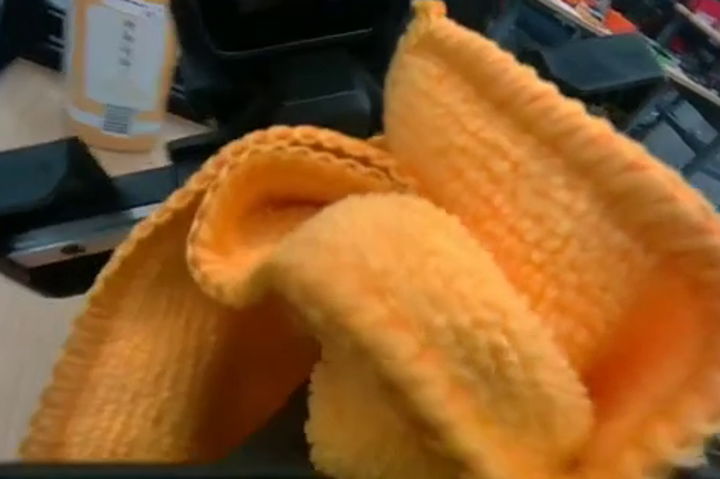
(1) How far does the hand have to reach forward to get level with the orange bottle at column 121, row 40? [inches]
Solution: 10.9 in
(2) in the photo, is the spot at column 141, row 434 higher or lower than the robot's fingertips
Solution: lower
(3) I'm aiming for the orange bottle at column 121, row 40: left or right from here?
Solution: left
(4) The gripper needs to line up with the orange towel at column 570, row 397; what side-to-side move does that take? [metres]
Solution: right: 0.014 m
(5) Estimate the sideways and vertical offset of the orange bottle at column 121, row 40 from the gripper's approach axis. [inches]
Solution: left: 6.7 in, up: 3.3 in
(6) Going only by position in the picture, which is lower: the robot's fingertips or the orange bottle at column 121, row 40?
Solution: the robot's fingertips
